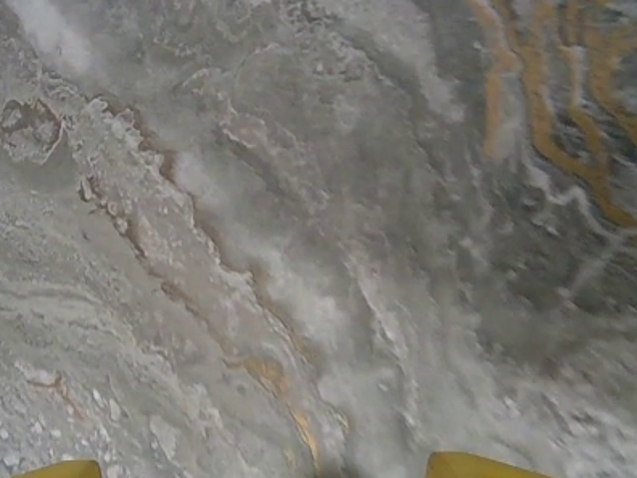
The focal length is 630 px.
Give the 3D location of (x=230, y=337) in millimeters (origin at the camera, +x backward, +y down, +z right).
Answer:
(-138, 22, -19)

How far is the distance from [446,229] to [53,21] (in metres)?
0.11

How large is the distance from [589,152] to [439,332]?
0.04 meters

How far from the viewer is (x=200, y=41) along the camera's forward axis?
5.26 inches

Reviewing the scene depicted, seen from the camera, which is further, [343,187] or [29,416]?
[29,416]

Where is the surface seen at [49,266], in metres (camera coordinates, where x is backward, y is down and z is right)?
(-0.157, 0.007, -0.070)

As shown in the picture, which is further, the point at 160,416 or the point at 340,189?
the point at 160,416

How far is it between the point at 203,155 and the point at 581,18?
0.08 m

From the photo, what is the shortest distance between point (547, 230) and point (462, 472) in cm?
4.7

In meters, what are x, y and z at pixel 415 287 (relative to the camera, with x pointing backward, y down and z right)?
(-0.121, 0.009, 0.018)

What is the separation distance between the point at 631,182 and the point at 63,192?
123 mm

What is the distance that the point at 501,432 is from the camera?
0.12 metres

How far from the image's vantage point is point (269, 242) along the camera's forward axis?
13.2 centimetres

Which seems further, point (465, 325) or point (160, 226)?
point (160, 226)

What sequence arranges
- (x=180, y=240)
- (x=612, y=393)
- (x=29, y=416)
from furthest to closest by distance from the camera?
(x=29, y=416)
(x=180, y=240)
(x=612, y=393)

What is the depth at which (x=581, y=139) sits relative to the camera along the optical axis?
10.8 centimetres

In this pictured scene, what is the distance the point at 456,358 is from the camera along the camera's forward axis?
0.391 feet

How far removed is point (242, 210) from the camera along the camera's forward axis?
134 millimetres

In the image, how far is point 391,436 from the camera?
12.6 centimetres

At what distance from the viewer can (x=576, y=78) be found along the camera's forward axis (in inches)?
4.22

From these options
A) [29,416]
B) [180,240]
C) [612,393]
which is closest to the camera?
[612,393]

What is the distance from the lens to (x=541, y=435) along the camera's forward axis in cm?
11.5

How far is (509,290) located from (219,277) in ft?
0.20
